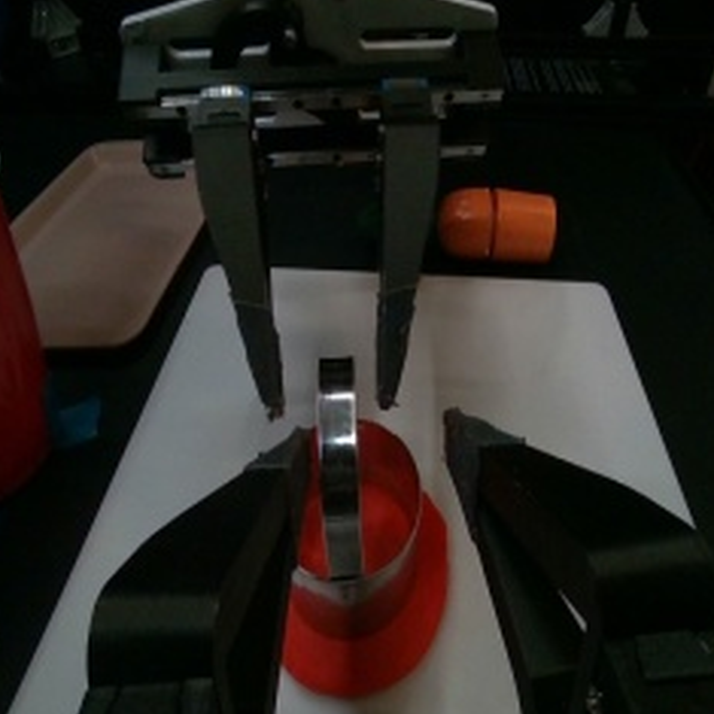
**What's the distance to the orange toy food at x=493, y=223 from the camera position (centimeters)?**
About 28.9 cm

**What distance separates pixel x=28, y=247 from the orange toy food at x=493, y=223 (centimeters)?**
About 31.8 cm

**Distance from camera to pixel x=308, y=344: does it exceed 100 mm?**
Yep

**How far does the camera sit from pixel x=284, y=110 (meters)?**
About 0.163 m

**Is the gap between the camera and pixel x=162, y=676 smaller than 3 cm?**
Nope

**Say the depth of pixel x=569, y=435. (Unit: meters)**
About 0.219 m

